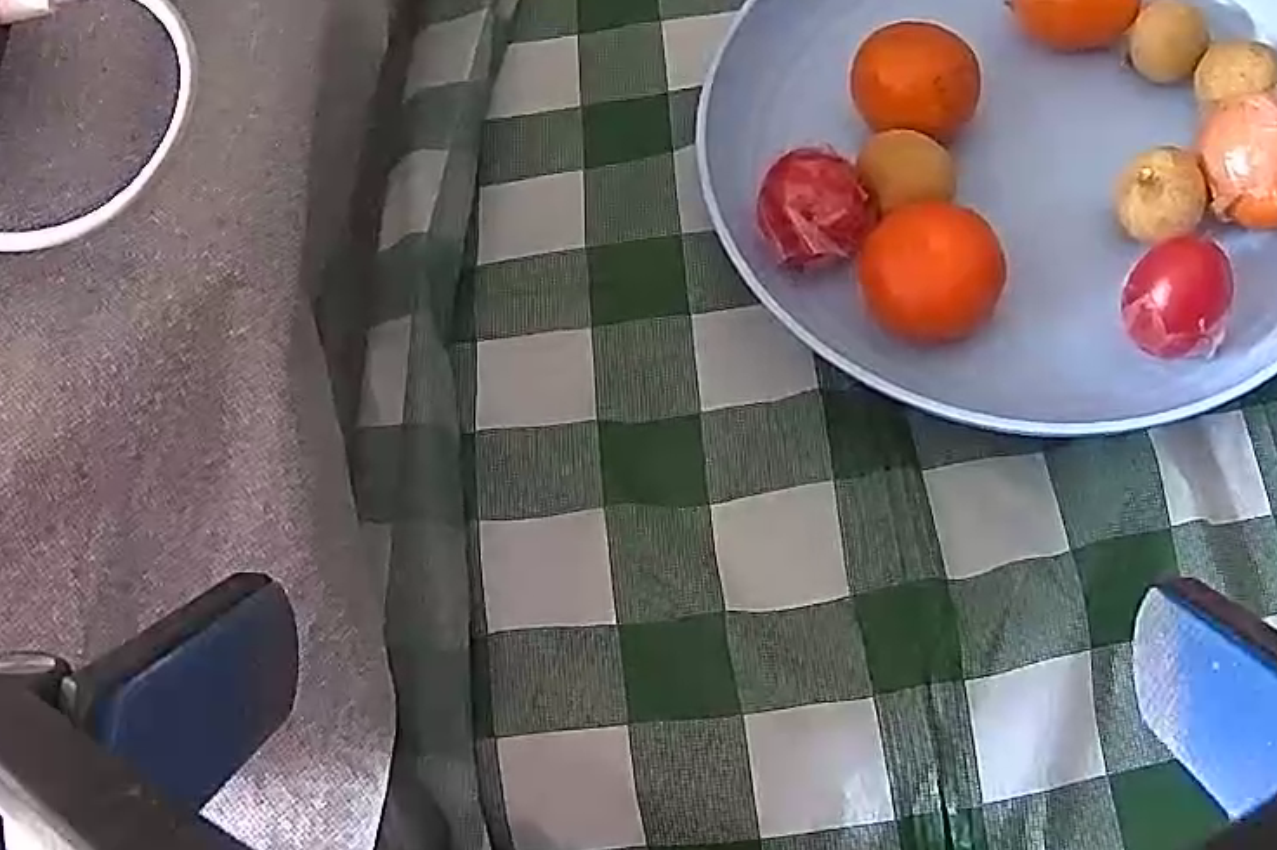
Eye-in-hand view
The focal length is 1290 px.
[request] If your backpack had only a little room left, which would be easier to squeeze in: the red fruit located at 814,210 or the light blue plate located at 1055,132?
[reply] the red fruit
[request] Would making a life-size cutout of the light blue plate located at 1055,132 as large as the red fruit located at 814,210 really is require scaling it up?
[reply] no
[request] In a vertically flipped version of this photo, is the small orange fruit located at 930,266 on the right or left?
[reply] right
